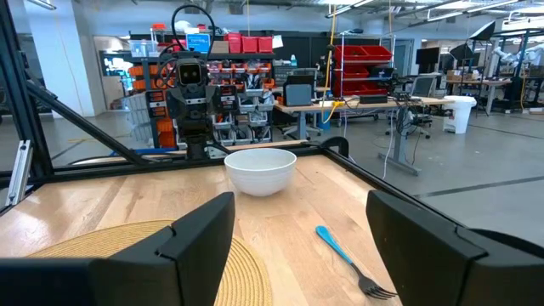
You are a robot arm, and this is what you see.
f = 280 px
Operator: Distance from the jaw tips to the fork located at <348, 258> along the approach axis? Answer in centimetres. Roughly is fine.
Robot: 20 centimeters.
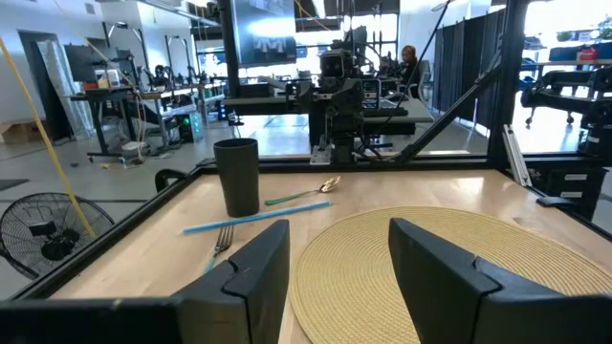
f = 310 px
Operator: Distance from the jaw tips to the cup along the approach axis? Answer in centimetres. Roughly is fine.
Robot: 40 centimeters.
